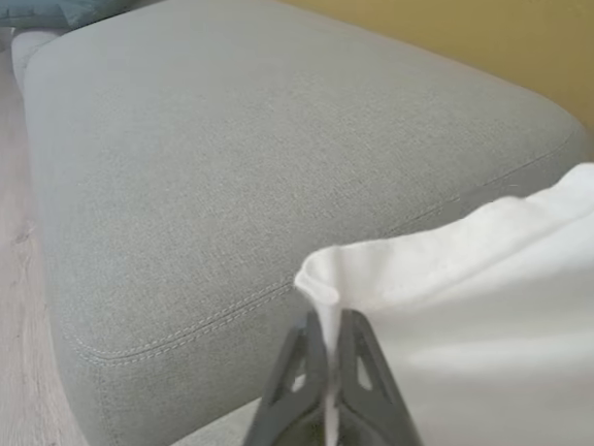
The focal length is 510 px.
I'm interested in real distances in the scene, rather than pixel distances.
point column 63, row 328 distance from point column 536, row 108 ... 49.6 cm
point column 233, row 251 ↔ point column 459, row 121 distance ... 25.7 cm
point column 233, row 251 camera range ... 41.5 cm
depth to point column 137, row 3 ... 135.5 cm
depth to point column 94, row 431 ... 39.8 cm
point column 459, row 121 z-depth ... 49.7 cm
depth reading for point column 536, row 108 ... 51.6 cm
